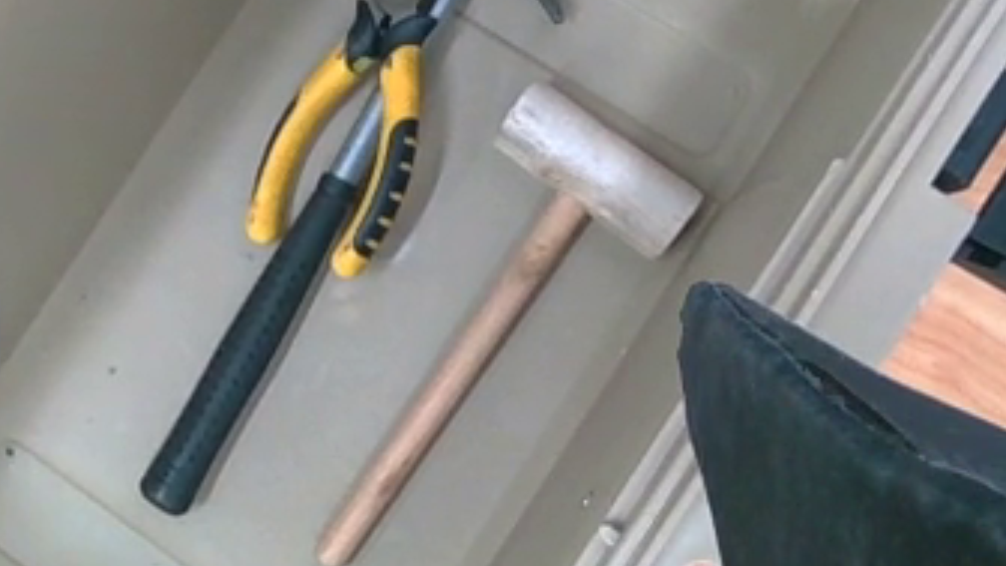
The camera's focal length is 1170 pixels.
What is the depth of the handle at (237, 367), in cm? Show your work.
Actual span ≈ 13.2 cm
Opposite edges: (160, 505), (342, 182)
Apparent span = sqrt((342 - 160)^2 + (505 - 182)^2) = 371 px
Distance = focal length * actual span / apparent span = 1170 * 13.2 / 371 = 41.6 cm
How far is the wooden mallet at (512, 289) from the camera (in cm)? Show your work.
Actual span ≈ 18.6 cm
Opposite edges: (320, 561), (621, 136)
Apparent span = sqrt((621 - 320)^2 + (561 - 136)^2) = 521 px
Distance = focal length * actual span / apparent span = 1170 * 18.6 / 521 = 41.8 cm
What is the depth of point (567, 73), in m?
0.436
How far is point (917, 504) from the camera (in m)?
0.084
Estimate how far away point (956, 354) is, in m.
0.410
